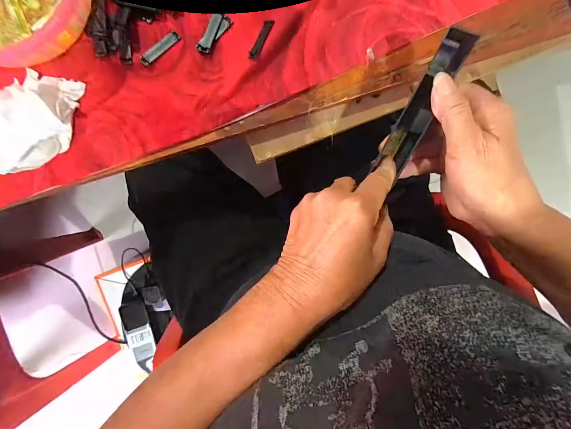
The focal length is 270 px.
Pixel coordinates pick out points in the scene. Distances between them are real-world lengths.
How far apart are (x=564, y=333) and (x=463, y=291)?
0.206 ft

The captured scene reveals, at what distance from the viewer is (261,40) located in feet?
0.895

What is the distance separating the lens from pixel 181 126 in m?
0.276

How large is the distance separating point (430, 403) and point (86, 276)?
0.859 metres

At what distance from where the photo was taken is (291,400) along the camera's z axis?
0.539ft

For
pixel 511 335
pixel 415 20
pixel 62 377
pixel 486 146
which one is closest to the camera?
pixel 511 335

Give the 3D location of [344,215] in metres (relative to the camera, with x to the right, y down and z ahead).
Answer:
(0.041, 0.000, 0.187)

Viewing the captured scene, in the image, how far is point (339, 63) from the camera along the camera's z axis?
11.32 inches

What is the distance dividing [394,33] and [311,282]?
0.276m

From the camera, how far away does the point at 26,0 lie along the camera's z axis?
0.798ft

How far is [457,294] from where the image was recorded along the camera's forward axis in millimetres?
182

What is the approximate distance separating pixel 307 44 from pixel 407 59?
109mm

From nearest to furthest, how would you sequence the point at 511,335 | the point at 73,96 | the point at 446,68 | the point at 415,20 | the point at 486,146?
1. the point at 511,335
2. the point at 486,146
3. the point at 446,68
4. the point at 73,96
5. the point at 415,20

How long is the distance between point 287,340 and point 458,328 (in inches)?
4.20

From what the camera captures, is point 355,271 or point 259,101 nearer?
point 355,271

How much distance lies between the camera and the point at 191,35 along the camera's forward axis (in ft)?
0.895

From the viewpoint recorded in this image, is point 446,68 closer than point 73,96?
Yes

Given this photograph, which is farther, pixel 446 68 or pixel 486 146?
pixel 446 68

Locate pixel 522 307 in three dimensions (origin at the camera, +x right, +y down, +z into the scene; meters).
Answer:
(0.153, 0.060, 0.176)

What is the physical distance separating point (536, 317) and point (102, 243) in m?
0.881

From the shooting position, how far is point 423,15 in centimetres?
28.6

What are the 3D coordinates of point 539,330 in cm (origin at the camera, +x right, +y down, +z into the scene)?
(16.3, 7.5, 17.5)

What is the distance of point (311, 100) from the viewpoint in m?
0.290
